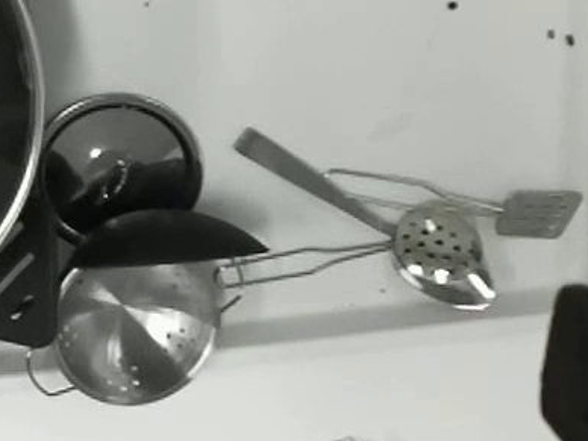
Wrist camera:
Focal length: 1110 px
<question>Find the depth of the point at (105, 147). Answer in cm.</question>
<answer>Maybe 60.2 centimeters.</answer>
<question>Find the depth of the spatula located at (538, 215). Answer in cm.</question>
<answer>Maybe 66.4 centimeters.</answer>
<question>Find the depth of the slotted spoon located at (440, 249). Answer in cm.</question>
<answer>Maybe 63.6 centimeters.</answer>
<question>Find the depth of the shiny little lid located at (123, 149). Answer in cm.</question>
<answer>Maybe 60.3 centimeters.</answer>
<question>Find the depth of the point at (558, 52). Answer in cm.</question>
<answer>Maybe 64.2 centimeters.</answer>
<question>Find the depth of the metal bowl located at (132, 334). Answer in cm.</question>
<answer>Maybe 58.7 centimeters.</answer>
